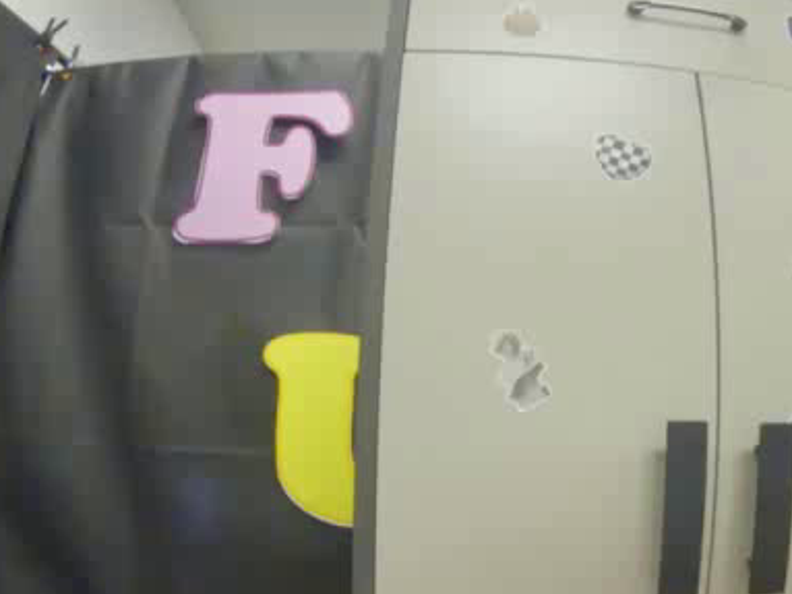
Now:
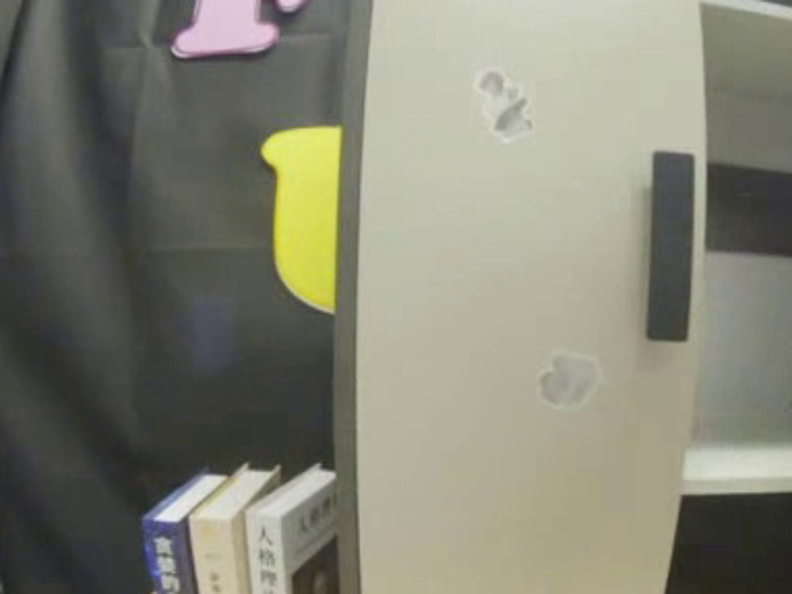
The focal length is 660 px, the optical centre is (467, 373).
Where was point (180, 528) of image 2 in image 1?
out of view
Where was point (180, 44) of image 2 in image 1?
[182, 227]
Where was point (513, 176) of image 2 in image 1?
[529, 440]
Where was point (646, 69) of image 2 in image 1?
[660, 324]
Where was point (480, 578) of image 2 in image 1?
out of view
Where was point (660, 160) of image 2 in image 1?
[674, 429]
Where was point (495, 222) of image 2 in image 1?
[511, 486]
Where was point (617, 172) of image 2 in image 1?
[631, 440]
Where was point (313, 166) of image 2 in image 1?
[317, 377]
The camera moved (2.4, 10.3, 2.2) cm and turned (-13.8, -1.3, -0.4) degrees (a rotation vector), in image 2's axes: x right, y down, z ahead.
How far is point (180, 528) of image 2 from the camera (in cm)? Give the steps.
Same point in image 1: out of view, so can't triangulate
Depth by eye ≈ 54.5 cm
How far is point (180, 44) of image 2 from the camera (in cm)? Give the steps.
Same point in image 1: (182, 227)
Lens distortion: too large to triangulate
Depth by eye ≈ 88.3 cm
